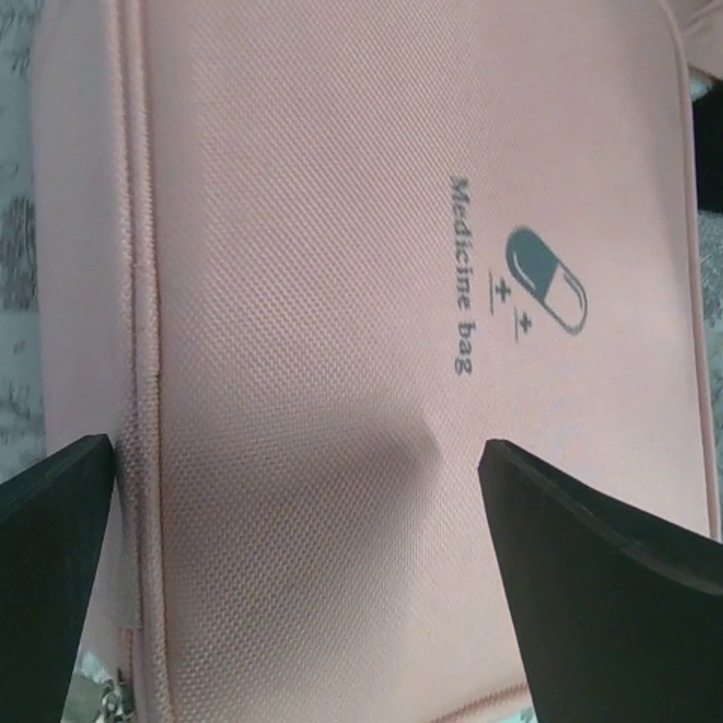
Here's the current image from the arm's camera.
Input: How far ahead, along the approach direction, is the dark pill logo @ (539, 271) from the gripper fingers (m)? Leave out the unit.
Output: 0.064
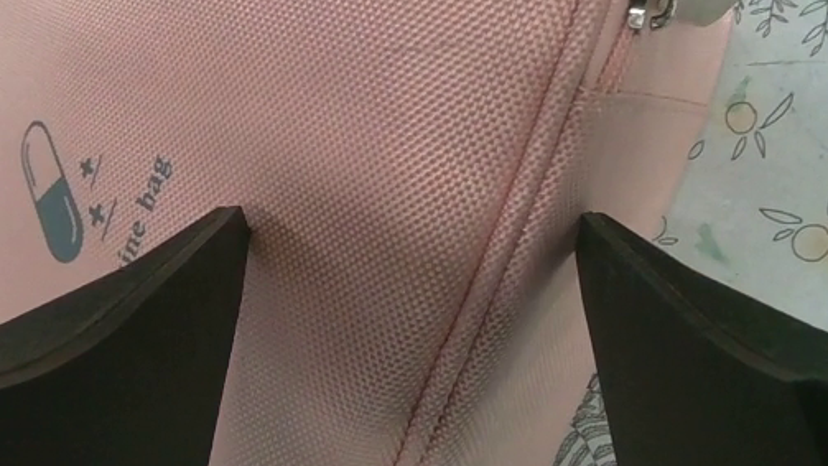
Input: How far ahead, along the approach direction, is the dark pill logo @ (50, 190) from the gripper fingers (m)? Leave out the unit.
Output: 0.027
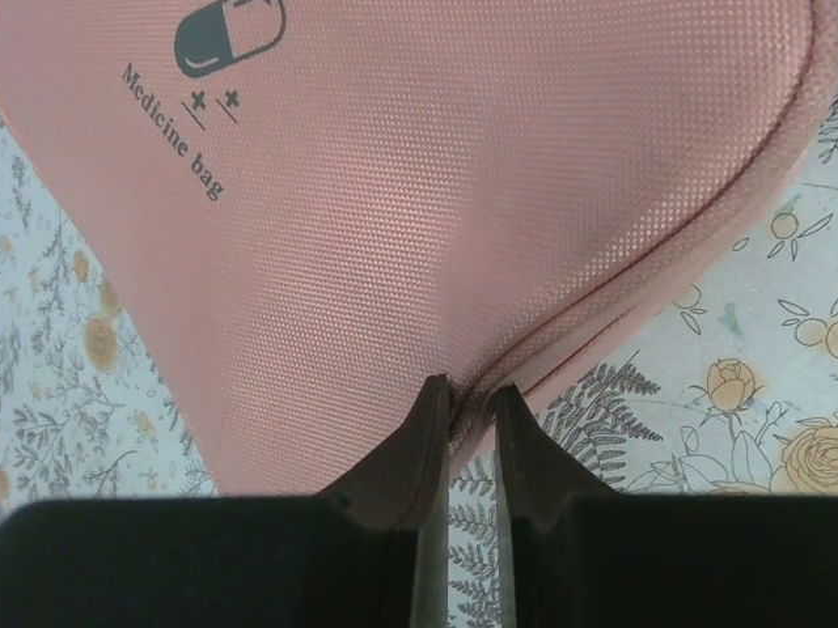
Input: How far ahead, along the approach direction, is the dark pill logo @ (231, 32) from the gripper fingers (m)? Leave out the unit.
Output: 0.073
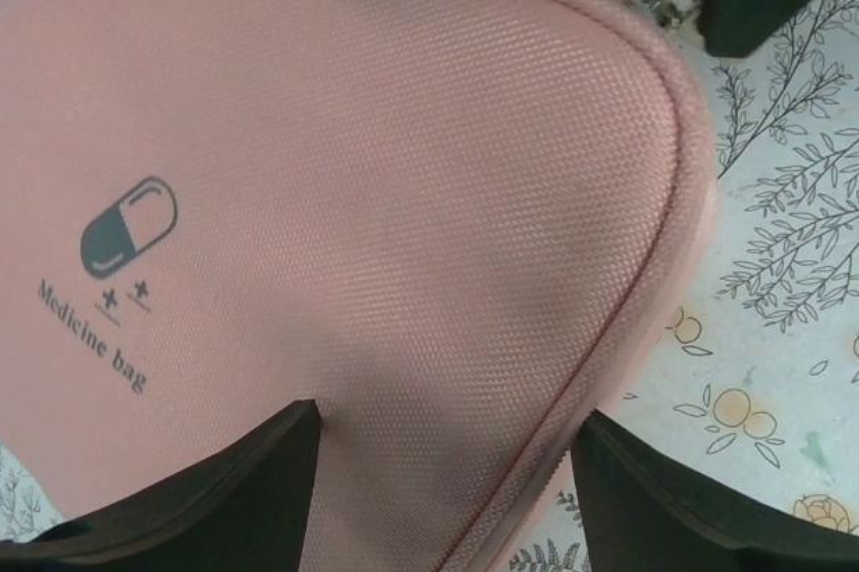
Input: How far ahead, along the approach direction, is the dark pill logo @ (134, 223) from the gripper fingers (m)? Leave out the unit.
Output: 0.060
